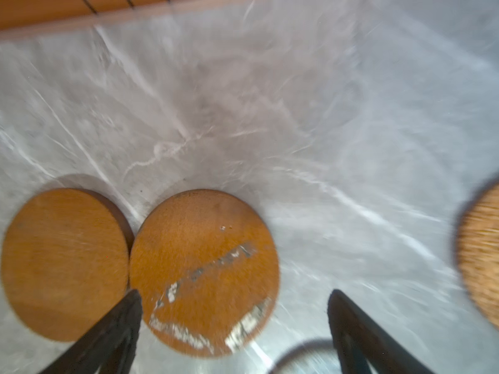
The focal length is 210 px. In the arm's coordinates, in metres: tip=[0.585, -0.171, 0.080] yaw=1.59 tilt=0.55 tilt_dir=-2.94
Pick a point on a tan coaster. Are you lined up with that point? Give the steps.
Tan coaster: at (206, 275)
Spot straight below the gripper: (241, 268)
Gap right in the picture ~ -0.024 m
Gap up in the picture ~ -0.006 m
Picture right, in the arm's axes = (cos(yaw), sin(yaw)) = (cos(1.59), sin(1.59)) = (-0.019, 1.000)
Picture up, in the arm's axes = (-sin(yaw), cos(yaw)) = (-1.000, -0.019)
Move = gap right * picture right + gap up * picture up = -0.024 * (-0.019, 1.000) + (-0.006) * (-1.000, -0.019) = (0.006, -0.024) m
Target = tip + move = (0.585, -0.171) + (0.006, -0.024) = (0.591, -0.195) m
Distance to move = sqrt(0.006**2 + (-0.024)**2) = 0.025 m
Lined up (within 0.02 m)? 0.025 >= 0.02, so no
